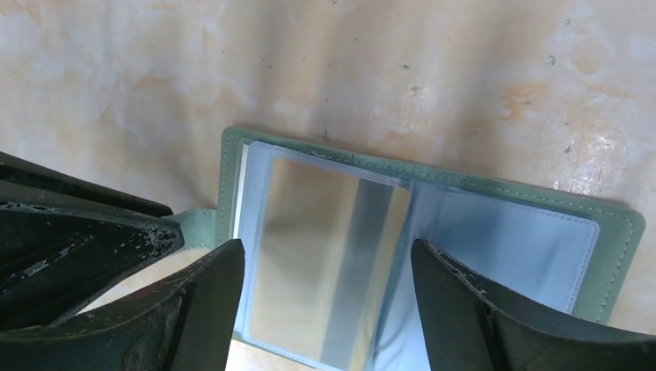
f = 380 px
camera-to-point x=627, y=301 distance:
13.1 centimeters
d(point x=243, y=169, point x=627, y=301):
15.8 centimeters
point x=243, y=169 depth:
17.0 centimeters
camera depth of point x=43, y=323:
13.1 centimeters
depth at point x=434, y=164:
14.3 centimeters
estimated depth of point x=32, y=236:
12.4 centimeters
